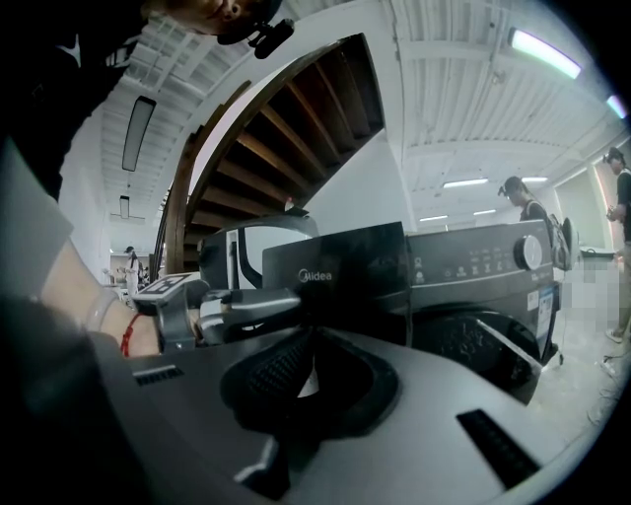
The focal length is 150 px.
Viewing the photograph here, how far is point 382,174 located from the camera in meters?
1.609

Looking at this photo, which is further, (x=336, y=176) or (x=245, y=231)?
(x=336, y=176)

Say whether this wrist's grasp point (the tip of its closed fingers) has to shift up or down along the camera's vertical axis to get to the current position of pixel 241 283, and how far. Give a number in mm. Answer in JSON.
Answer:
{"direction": "down", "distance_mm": 72}

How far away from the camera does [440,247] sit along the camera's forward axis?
21.8 cm

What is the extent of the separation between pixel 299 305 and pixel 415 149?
2.931 meters

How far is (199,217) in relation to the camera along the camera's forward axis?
119.3 centimetres

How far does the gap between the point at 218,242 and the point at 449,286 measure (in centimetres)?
83.9

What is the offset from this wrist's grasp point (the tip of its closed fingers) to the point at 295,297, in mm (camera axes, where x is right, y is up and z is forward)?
(-18, 3, 62)

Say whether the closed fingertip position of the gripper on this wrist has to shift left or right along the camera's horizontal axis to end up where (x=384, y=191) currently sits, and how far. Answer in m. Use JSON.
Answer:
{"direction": "right", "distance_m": 0.801}

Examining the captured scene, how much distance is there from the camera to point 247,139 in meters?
0.935

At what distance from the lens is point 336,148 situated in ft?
5.241

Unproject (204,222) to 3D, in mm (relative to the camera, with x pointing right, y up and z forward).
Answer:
(-1106, 313, 1241)

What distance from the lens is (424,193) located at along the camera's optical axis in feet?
10.263

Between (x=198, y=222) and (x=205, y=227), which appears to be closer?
(x=198, y=222)

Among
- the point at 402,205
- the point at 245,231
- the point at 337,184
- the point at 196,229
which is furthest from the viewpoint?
the point at 337,184

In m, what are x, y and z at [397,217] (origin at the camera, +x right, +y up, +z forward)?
(0.920, 0.419, 1.549)

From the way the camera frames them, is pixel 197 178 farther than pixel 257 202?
No

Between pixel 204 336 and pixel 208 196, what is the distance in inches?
55.63

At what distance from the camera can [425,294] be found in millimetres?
227

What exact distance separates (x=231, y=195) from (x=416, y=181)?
144.27 inches

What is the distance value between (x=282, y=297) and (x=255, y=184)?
1468mm

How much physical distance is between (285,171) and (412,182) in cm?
306.1

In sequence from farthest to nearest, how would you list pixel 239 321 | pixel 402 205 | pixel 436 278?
pixel 402 205 → pixel 436 278 → pixel 239 321

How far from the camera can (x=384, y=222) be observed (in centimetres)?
160.2

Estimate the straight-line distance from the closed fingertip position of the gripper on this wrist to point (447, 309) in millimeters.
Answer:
261

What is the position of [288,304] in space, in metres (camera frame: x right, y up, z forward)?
(-0.032, -0.057, 0.161)

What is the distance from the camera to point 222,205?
127.1 cm
